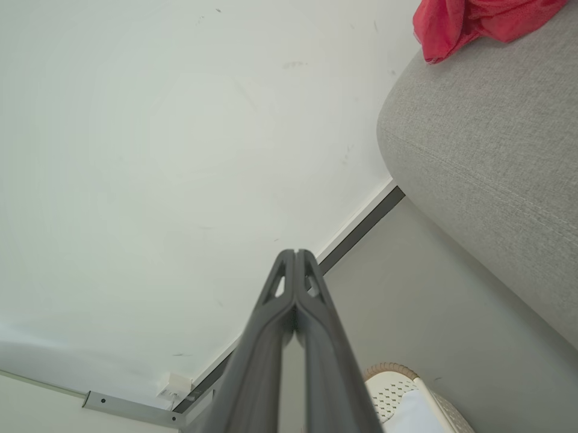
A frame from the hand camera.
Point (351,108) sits 0.676 m from the camera.
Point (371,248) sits 0.795 m from the camera.
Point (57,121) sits 0.616 m from the camera.
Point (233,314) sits 0.925 m from the camera.
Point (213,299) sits 0.885 m from the camera.
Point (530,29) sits 0.229 m from the camera.
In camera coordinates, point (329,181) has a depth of 0.754 m.
